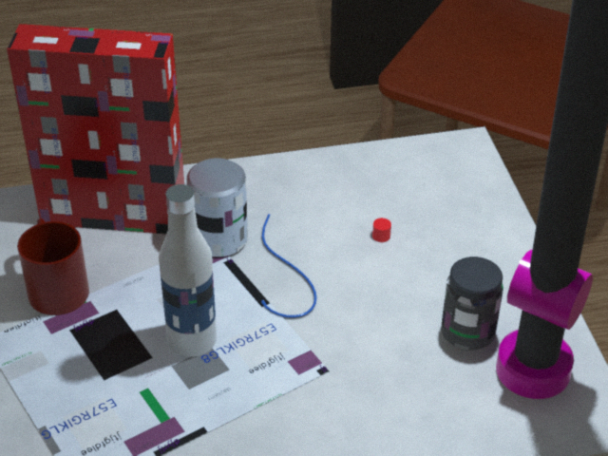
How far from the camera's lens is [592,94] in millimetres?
1094

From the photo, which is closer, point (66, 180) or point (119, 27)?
point (66, 180)

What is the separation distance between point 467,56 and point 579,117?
1303 millimetres

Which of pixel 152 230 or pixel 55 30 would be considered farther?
pixel 152 230

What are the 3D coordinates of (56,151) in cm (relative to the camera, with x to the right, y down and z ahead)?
(-30.9, -9.6, 150.8)

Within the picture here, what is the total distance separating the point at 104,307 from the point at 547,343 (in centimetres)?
53.7

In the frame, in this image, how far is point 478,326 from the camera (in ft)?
4.616

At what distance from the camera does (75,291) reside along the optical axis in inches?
57.71

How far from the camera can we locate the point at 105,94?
1439mm

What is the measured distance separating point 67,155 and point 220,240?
219 millimetres

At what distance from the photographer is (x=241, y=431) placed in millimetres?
1351

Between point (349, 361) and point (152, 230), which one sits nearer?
point (349, 361)

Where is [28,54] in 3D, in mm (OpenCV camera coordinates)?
(-323, -203, 1411)

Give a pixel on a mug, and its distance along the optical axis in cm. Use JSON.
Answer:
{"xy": [56, 278], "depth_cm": 143.6}

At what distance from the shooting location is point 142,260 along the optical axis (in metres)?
1.551

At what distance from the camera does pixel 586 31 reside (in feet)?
3.446

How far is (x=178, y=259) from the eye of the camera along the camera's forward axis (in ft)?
4.362

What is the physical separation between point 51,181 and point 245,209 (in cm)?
25.2
